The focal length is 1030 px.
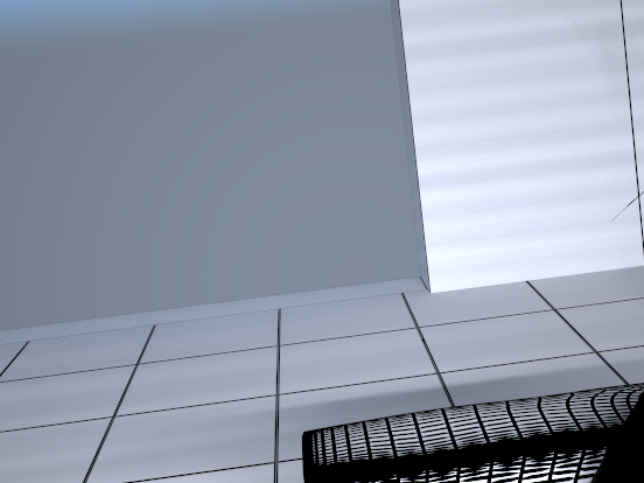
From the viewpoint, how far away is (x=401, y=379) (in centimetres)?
391

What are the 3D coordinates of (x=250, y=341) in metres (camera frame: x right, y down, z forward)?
(-0.31, 0.43, 4.63)

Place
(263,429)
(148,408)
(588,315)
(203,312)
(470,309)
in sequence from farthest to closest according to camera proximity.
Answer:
(203,312)
(470,309)
(588,315)
(148,408)
(263,429)

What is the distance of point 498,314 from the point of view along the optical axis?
179 inches

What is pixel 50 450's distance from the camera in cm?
366

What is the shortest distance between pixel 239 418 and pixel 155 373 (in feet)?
2.39

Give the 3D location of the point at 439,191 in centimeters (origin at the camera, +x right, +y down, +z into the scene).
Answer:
(56, -24, 494)

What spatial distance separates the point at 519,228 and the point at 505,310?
554mm

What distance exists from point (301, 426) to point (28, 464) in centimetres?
91

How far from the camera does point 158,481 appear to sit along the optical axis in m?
3.30

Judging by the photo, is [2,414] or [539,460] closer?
[539,460]

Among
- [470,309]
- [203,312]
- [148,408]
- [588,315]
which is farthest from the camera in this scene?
[203,312]

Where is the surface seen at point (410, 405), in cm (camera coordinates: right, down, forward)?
(31, 56, 365)

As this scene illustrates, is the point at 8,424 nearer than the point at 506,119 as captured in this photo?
Yes

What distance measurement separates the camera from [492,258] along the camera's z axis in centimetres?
501

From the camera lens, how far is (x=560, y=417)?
1.96 metres

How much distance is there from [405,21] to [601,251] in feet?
4.84

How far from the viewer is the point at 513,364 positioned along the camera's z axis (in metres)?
3.91

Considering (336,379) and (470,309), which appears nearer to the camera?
(336,379)

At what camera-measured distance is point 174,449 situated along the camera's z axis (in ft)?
11.6

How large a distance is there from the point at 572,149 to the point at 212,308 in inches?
76.6

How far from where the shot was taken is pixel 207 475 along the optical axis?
3299 millimetres

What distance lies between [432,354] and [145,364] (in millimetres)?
1232
